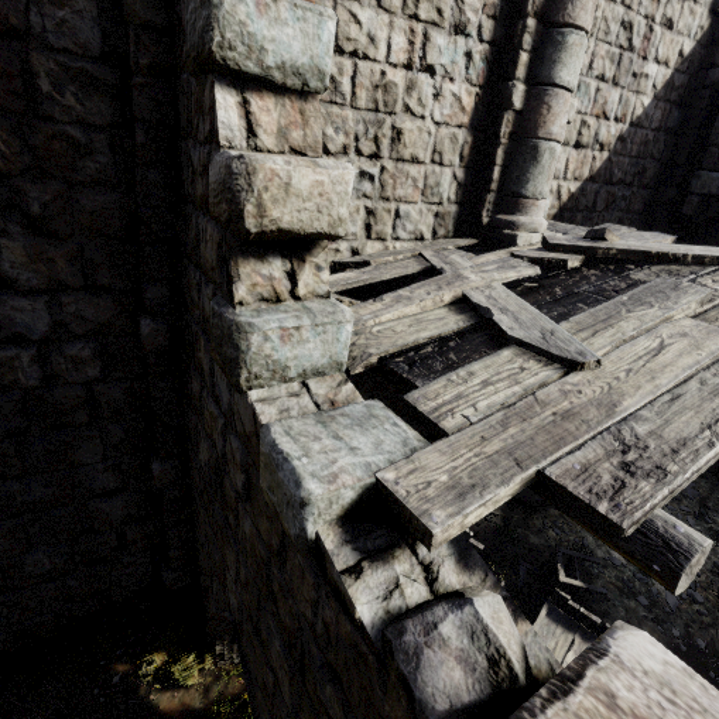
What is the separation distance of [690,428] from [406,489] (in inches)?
68.0

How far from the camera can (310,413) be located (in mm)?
2926

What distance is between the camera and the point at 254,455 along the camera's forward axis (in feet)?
9.78

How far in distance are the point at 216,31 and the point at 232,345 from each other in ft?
6.08

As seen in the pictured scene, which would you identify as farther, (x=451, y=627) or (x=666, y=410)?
(x=666, y=410)

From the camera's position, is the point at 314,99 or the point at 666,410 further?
the point at 314,99

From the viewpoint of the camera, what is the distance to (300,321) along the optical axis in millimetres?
3007

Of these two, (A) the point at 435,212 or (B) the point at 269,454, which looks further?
(A) the point at 435,212

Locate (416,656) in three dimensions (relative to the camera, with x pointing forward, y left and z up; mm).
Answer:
(1744, -221, -1151)

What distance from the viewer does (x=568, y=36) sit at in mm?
5394

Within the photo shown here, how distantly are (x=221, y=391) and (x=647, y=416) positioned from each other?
2.93 metres

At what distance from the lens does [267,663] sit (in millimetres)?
3272

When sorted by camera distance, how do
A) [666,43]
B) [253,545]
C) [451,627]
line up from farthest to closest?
[666,43]
[253,545]
[451,627]

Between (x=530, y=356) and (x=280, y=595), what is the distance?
91.9 inches

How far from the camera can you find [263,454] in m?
2.63

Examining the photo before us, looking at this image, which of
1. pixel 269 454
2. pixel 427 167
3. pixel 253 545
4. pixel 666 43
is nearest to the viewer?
pixel 269 454

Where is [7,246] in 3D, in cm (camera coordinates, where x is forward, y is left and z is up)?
(391, 291, 94)

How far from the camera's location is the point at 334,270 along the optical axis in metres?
5.63

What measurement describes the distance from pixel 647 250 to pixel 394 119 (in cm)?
332

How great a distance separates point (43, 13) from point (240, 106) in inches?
73.3

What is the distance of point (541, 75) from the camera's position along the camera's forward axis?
18.3 ft

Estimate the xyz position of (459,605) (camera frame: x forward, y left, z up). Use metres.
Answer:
(1.83, -0.41, -1.00)

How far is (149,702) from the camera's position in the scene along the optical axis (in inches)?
199
